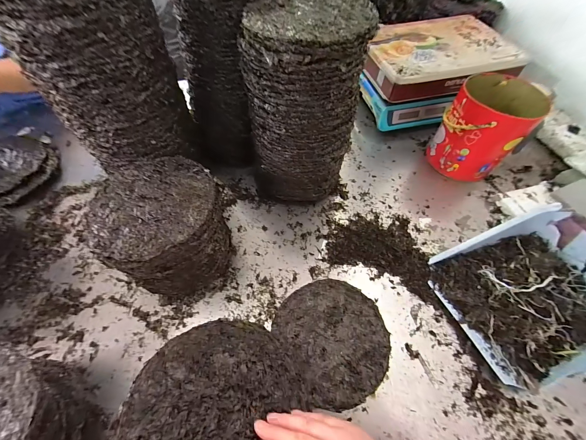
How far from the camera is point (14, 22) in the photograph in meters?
0.29

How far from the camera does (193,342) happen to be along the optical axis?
0.30m

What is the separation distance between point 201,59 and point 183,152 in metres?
0.18

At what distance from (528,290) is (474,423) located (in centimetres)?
22.8

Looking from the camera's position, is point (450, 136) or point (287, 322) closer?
point (287, 322)

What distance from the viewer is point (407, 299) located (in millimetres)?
471

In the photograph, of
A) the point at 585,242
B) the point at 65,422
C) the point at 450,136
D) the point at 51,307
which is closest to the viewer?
the point at 65,422

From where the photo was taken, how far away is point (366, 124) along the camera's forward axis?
74.2 centimetres

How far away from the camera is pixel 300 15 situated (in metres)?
0.36

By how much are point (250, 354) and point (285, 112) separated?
1.162ft

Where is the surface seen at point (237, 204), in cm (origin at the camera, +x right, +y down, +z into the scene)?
(-13.5, -3.8, 59.7)

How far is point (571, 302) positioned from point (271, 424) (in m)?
0.51

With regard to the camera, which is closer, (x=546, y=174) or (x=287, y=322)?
(x=287, y=322)

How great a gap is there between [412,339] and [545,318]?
0.21 m

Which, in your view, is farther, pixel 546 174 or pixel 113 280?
pixel 546 174

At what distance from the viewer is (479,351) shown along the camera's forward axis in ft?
1.35

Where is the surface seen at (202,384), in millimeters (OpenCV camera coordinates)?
(-100, 182, 274)

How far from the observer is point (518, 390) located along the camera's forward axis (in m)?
0.39

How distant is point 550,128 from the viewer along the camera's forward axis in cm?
68.4

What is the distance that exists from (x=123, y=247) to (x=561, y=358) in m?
0.70

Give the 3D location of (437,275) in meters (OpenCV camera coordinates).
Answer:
(0.281, 0.109, 0.481)

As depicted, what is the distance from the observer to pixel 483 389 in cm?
39.3

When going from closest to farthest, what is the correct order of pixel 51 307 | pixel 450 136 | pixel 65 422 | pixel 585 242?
pixel 65 422 < pixel 585 242 < pixel 51 307 < pixel 450 136
